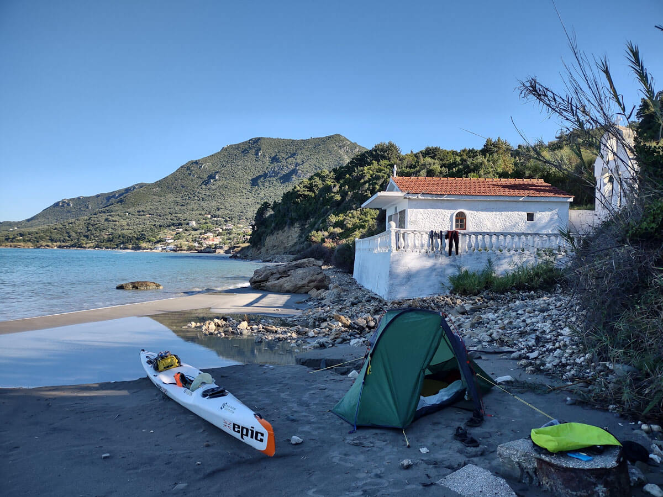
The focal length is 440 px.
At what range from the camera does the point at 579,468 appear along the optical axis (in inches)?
149

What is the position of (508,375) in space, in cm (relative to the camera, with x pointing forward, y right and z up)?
(730, 297, -213)

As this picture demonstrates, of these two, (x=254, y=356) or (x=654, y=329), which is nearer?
(x=654, y=329)

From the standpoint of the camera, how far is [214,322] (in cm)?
1420

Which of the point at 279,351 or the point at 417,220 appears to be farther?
the point at 417,220

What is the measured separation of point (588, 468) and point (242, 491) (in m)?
3.20

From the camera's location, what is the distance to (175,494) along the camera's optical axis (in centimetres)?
427

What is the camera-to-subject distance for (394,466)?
15.6ft

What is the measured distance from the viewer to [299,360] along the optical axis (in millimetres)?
9867

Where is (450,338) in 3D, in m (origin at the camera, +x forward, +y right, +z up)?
(6.26, 1.70, -1.29)

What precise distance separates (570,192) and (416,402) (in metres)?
28.0

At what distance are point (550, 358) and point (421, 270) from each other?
8.31 meters

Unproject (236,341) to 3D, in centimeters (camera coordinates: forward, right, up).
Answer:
(1237, -269, -265)

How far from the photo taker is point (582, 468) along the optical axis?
3.78 m

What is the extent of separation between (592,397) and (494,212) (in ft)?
51.7

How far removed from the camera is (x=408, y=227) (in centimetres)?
2014

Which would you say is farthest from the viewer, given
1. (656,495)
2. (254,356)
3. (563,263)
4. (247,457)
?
(254,356)

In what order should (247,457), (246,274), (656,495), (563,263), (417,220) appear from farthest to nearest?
1. (246,274)
2. (417,220)
3. (563,263)
4. (247,457)
5. (656,495)

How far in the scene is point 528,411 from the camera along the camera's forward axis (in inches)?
236

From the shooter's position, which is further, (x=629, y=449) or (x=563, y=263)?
(x=563, y=263)

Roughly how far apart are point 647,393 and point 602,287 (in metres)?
1.38

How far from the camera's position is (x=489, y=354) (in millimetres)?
8828

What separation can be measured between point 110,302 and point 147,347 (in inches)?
477
